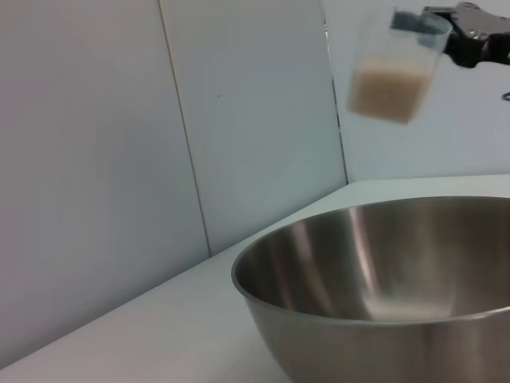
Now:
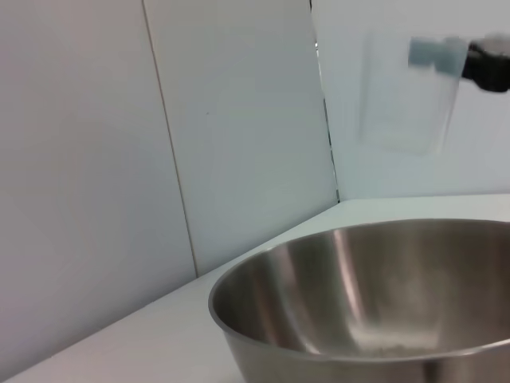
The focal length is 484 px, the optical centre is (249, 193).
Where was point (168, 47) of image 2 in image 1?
[182, 29]
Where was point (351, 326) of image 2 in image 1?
[366, 299]
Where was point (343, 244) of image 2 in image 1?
[358, 221]
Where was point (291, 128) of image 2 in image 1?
[301, 110]
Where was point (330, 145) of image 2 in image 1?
[338, 127]
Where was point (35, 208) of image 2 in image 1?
[57, 188]
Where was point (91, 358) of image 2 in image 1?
[114, 331]
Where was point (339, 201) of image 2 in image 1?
[347, 182]
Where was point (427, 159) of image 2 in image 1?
[436, 140]
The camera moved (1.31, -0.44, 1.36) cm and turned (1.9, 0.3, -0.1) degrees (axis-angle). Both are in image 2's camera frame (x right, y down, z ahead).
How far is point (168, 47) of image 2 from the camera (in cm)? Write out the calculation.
Match in image 1: (182, 29)
Lens distortion: small
With the camera's turn undone = (182, 29) rotated by (-1.9, -0.3, 0.1) degrees = (180, 46)
Parallax in x = 180 − 168 = 12 px
Pixels from centre = 180 − 249 = -69 px
Depth = (focal length × move right − pixels from centre × move ahead) / parallax = (484 × 1.31 − (-69) × 1.36) / 12 = (634.04 − (-93.84)) / 12 = 727.88 / 12 = 60.7 cm
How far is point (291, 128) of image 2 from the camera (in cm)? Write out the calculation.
Match in image 1: (301, 110)
Lens distortion: small
With the camera's turn undone = (301, 110) rotated by (-1.9, -0.3, 0.1) degrees = (298, 127)
Parallax in x = 298 − 291 = 7 px, too small to triangulate
Depth ≈ 79.8 cm
